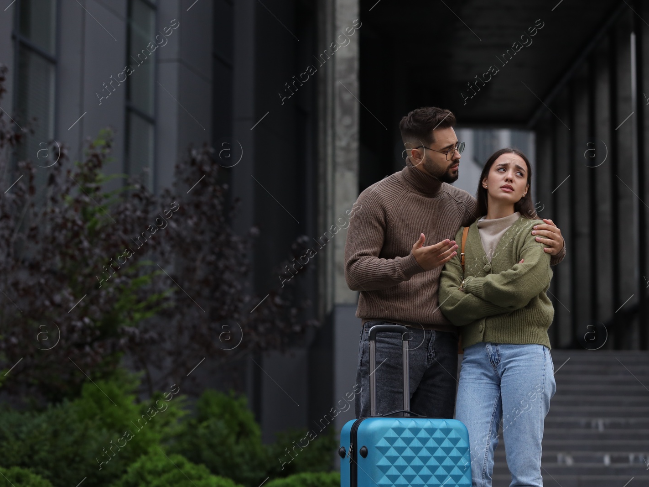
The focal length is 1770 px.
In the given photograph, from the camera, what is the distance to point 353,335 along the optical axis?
2197cm

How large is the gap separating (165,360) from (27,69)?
14.7 feet

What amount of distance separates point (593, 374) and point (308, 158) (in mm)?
10925

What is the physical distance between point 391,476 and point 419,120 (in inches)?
61.1

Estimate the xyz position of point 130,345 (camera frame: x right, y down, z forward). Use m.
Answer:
(-1.94, 1.01, 17.60)

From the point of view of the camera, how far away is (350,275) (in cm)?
716

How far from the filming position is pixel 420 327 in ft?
23.5

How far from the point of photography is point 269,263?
3053 centimetres

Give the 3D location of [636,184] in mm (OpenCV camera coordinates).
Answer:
(8344, -1588, 47342)

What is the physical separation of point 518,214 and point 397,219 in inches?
19.9

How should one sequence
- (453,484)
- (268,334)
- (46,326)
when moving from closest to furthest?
(453,484)
(46,326)
(268,334)

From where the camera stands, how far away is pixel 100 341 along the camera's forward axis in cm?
1793

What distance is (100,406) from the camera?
1641 centimetres

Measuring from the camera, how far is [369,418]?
6.63m

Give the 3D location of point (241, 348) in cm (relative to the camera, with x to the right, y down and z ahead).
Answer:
(-106, 135, 2270)

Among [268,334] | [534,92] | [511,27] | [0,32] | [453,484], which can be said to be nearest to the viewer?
[453,484]

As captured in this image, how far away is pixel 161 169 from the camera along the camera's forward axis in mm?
26289

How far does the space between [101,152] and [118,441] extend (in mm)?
3214

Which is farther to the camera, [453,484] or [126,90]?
[126,90]

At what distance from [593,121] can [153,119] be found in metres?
28.2

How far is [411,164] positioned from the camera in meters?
7.45

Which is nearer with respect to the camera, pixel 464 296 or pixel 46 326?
pixel 464 296

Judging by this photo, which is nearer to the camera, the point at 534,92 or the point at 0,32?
the point at 0,32
